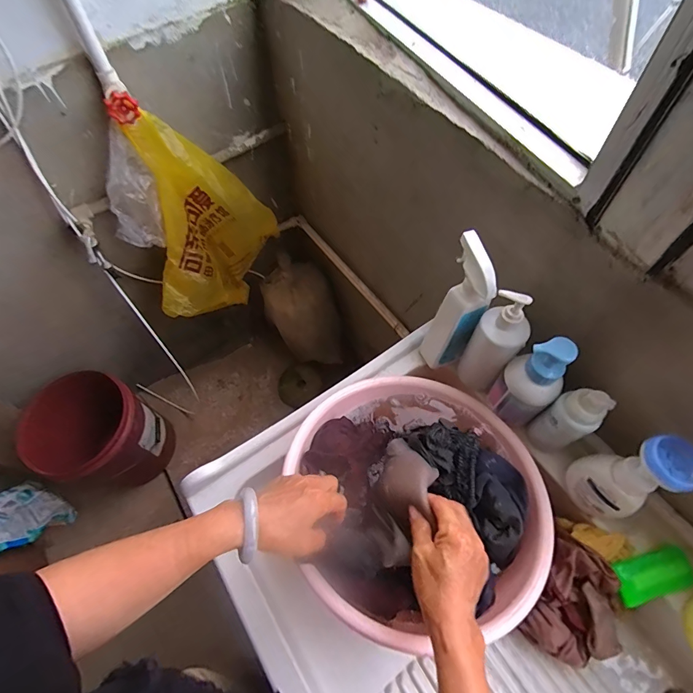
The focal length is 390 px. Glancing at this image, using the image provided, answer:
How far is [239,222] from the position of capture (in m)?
1.02

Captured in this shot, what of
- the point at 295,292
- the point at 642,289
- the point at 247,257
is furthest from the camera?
the point at 295,292

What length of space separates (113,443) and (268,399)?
59.0cm

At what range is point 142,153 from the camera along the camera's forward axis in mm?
862

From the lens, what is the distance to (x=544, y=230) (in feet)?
1.66

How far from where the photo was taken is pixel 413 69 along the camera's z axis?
60.8 cm

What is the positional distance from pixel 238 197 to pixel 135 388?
35.91 inches

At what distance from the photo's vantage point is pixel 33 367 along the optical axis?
45.60 inches

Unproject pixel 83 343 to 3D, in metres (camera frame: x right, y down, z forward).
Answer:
(-0.821, -0.009, 1.211)

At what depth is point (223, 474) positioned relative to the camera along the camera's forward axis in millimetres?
615

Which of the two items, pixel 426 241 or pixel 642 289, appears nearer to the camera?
pixel 642 289

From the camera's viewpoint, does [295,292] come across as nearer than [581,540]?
No

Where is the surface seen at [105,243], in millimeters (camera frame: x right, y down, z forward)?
(-620, -265, 1001)

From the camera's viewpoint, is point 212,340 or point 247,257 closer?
point 247,257

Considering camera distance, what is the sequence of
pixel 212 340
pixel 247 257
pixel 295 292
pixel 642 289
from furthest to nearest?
pixel 212 340, pixel 295 292, pixel 247 257, pixel 642 289

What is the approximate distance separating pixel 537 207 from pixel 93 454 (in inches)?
45.80

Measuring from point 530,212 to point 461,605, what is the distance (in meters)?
0.46

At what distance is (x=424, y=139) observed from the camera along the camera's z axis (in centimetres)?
62.5

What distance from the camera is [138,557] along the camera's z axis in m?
0.35

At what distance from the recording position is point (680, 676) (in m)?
0.59

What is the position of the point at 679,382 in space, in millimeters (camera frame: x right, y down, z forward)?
(392, 42, 457)

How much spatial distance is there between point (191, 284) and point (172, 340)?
45.8 cm

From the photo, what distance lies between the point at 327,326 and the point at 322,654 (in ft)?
3.43
